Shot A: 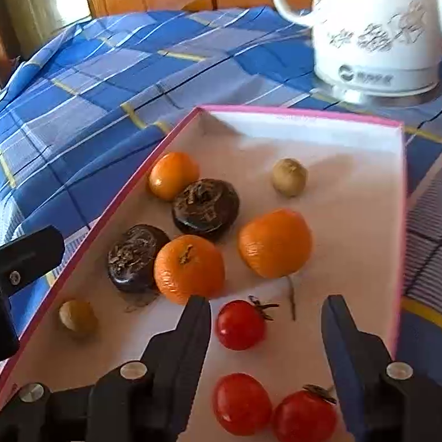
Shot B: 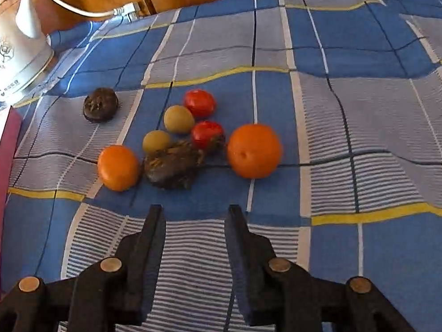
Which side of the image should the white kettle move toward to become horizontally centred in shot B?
Right.
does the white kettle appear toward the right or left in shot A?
Right.
